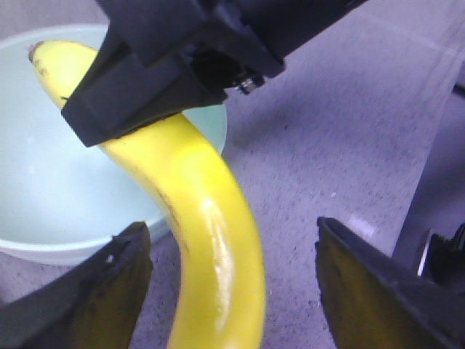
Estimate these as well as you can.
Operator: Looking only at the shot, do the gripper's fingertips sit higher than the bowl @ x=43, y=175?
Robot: No.
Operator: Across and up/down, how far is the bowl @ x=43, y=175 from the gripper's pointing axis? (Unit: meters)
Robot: Move 0.151 meters left and 0.043 meters down.
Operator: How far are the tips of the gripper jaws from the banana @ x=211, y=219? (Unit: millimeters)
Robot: approx 35 millimeters
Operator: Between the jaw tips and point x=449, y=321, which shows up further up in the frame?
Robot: In the frame, the jaw tips appear further up.
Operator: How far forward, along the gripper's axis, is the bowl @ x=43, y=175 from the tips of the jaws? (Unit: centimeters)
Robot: Something like 17.6 centimeters.
